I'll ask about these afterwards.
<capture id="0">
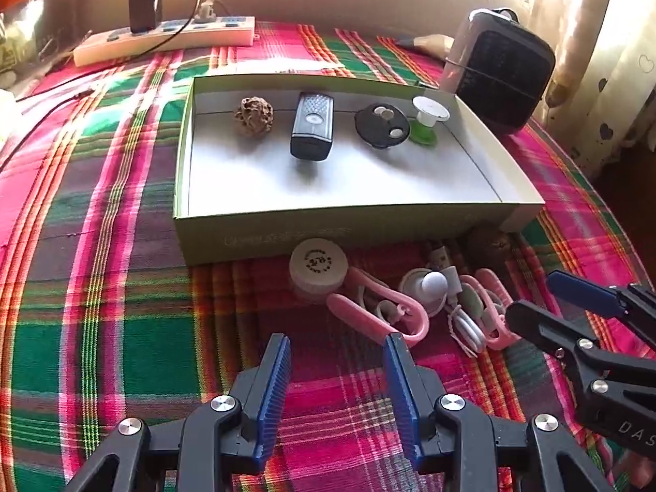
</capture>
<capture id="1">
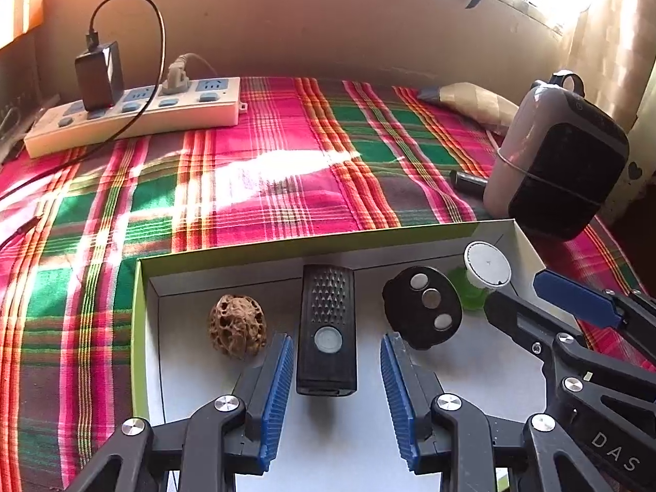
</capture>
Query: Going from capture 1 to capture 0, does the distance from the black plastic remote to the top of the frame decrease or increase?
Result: decrease
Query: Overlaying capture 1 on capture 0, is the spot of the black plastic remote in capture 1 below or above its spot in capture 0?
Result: below
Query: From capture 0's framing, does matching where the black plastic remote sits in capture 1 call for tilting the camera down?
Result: no
